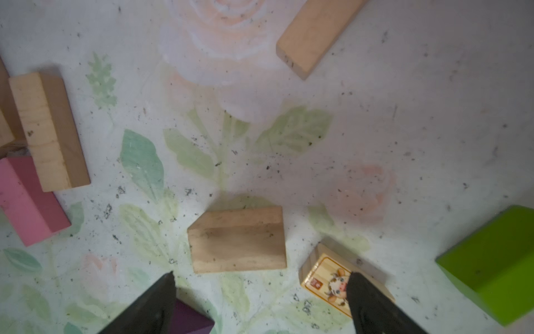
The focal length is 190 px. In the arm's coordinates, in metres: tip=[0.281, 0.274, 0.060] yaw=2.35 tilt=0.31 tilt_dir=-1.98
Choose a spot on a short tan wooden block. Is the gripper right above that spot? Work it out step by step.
Short tan wooden block: pixel (236, 240)
Where the gripper would land: (264, 257)
Offset right in the picture ≈ -0.017 m
Offset up in the picture ≈ 0.010 m
Picture right, in the arm's axes = (cos(yaw), sin(yaw)) = (cos(2.35), sin(2.35)) = (-0.703, 0.711)
Picture up, in the arm's axes = (-sin(yaw), cos(yaw)) = (-0.711, -0.703)
Move = offset right · picture right + offset up · picture up = -0.017 · (-0.703, 0.711) + 0.010 · (-0.711, -0.703) = (0.005, -0.019) m
Target = tip + move = (0.281, 0.274) + (0.005, -0.019) = (0.286, 0.255) m
Distance to move = √(0.005² + (-0.019)²) = 0.01965 m
Lined up (within 0.02 m)? 0.01965 < 0.02, so yes
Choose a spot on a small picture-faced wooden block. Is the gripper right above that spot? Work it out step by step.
Small picture-faced wooden block: pixel (326, 277)
Where the gripper would land: (264, 257)
Offset right in the picture ≈ 0.042 m
Offset up in the picture ≈ -0.020 m
Picture right, in the arm's axes = (cos(yaw), sin(yaw)) = (cos(2.35), sin(2.35)) = (-0.703, 0.711)
Picture up, in the arm's axes = (-sin(yaw), cos(yaw)) = (-0.711, -0.703)
Move = offset right · picture right + offset up · picture up = 0.042 · (-0.703, 0.711) + (-0.020) · (-0.711, -0.703) = (-0.015, 0.044) m
Target = tip + move = (0.281, 0.274) + (-0.015, 0.044) = (0.266, 0.318) m
Distance to move = √((-0.015)² + 0.044²) = 0.046 m
Lined up (within 0.02 m)? 0.046 ≥ 0.02, so no
